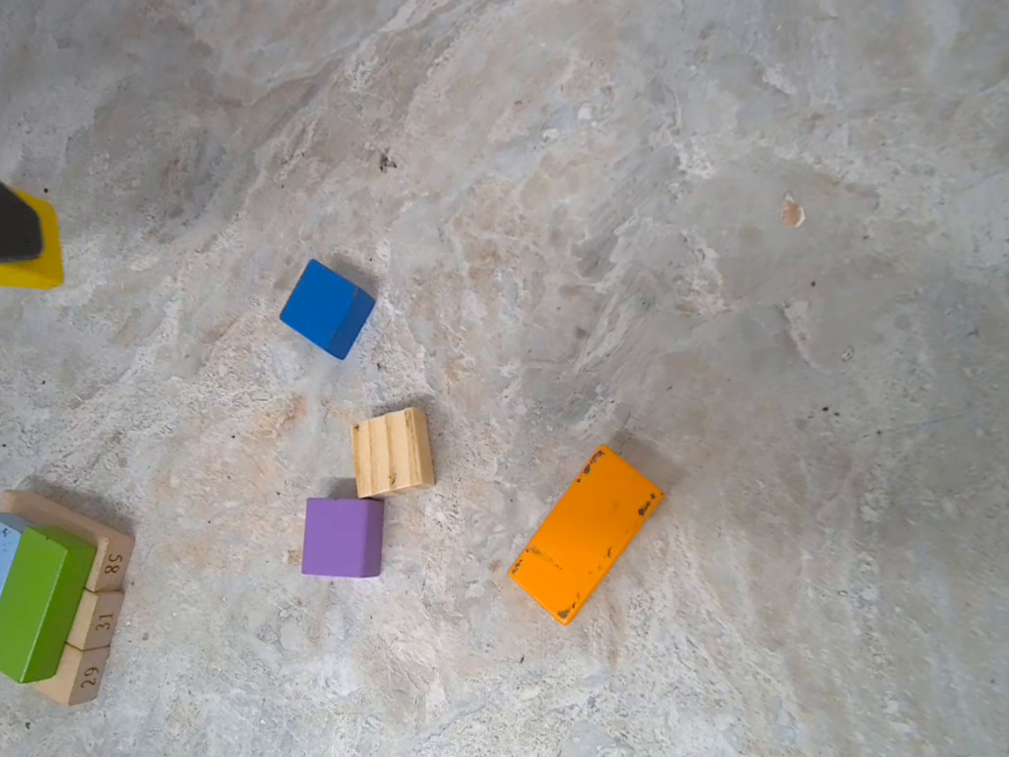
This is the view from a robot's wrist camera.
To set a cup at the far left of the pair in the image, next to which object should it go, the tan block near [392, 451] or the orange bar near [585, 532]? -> the tan block
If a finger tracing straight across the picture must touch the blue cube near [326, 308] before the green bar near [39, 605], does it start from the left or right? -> right
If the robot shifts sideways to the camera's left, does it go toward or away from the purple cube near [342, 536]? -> toward
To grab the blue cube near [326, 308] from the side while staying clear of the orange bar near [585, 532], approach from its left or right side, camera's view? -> left
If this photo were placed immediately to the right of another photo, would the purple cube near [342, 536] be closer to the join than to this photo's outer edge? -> yes
